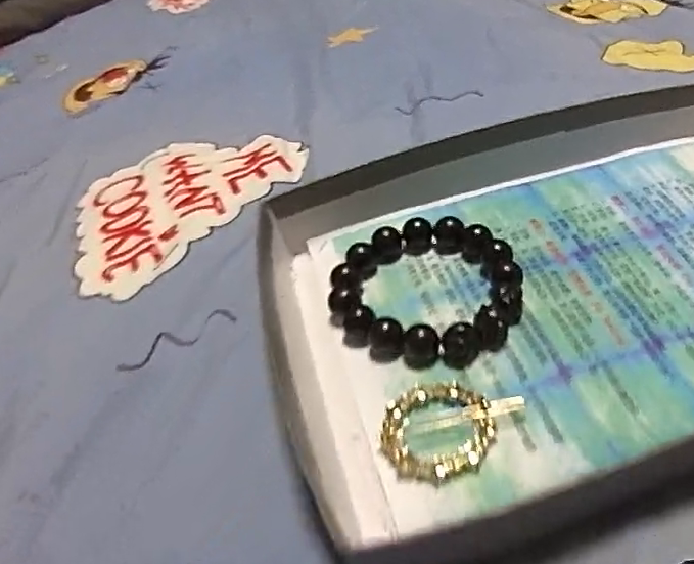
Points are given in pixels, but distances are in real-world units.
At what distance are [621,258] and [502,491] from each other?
5.04 inches

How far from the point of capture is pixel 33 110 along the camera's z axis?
597 mm

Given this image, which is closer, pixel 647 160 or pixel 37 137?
pixel 647 160

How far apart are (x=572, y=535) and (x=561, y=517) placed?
1.5cm

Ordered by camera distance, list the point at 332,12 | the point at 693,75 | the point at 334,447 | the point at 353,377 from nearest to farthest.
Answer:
1. the point at 334,447
2. the point at 353,377
3. the point at 693,75
4. the point at 332,12

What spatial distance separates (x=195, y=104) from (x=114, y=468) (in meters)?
0.34

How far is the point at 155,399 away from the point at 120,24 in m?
0.69

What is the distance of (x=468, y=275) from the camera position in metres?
0.27

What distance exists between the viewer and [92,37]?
29.78 inches

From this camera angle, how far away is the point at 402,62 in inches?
18.63

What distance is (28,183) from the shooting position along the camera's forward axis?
0.45m

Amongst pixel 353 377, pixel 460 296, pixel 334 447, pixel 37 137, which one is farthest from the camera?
pixel 37 137

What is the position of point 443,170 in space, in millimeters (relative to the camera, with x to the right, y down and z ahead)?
(46, -56, 307)

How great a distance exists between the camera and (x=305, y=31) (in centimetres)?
58.3

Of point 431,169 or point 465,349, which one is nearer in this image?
point 465,349

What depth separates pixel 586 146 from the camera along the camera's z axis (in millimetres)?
312

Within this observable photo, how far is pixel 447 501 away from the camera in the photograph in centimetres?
19.1

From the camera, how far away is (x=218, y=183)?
1.231 feet

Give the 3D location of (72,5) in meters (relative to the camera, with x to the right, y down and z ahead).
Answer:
(-0.465, -0.478, 0.917)

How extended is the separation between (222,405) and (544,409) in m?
0.12

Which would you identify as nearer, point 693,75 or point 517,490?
point 517,490

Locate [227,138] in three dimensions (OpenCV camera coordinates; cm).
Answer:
(-8.3, -10.1, 42.6)

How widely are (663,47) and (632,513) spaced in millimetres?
406
